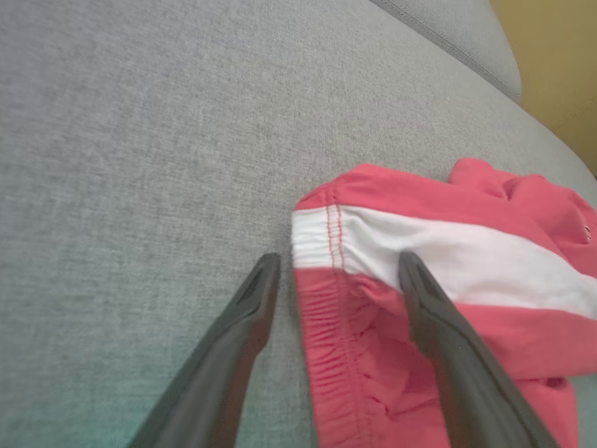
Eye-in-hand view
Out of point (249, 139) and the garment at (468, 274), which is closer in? The garment at (468, 274).
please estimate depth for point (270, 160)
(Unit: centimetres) ~13.4 centimetres.
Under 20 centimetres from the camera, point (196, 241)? Yes.
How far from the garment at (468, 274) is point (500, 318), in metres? ~0.019 metres.
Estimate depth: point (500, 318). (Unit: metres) ~0.098 metres.
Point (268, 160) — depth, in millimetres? ~133 millimetres.
